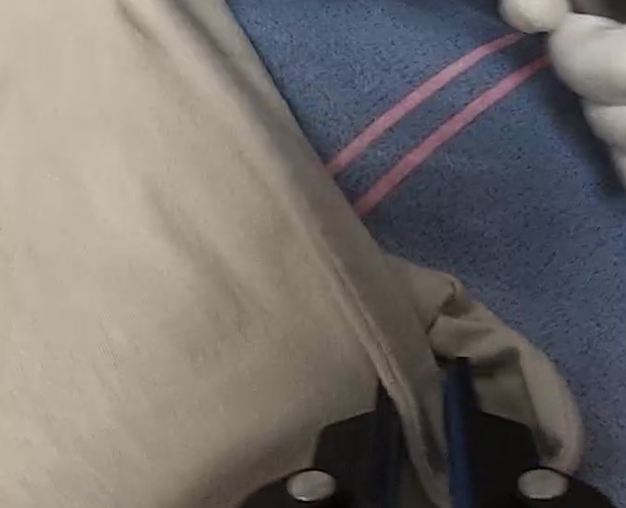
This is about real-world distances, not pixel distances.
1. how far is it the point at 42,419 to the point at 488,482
Approximately 91 millimeters.
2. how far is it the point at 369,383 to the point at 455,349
Approximately 21 millimeters.
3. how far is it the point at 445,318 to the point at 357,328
Approximately 21 millimeters.
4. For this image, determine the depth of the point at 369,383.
About 120 millimeters.
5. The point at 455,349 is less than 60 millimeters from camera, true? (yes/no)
no
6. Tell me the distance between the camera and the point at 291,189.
Looks like 130 millimeters.
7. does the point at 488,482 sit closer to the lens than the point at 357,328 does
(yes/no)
yes
